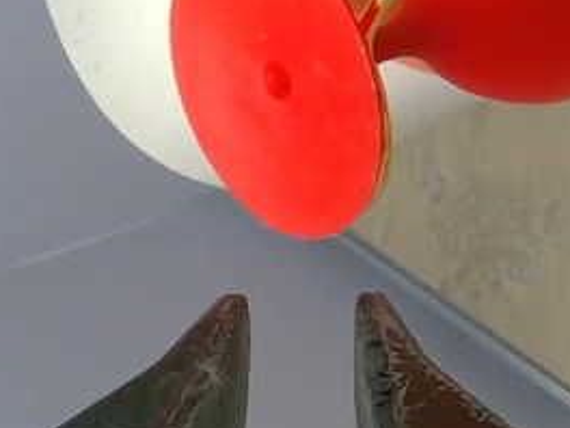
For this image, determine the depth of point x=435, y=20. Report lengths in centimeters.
About 21.3 centimeters.
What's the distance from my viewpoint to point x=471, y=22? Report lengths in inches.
About 8.6 inches.
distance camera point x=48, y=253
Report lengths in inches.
About 28.6 inches.
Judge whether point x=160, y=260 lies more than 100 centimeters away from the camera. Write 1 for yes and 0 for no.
0
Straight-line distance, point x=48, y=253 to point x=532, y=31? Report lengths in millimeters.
About 571 millimeters.
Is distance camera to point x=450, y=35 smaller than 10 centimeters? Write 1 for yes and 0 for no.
0
